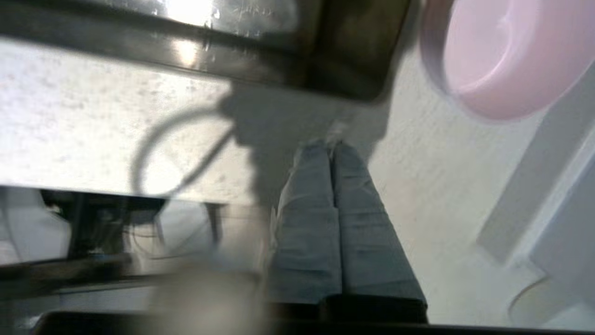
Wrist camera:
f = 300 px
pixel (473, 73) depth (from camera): 0.247 metres.
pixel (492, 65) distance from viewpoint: 0.248 metres.
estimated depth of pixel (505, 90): 0.238 metres.
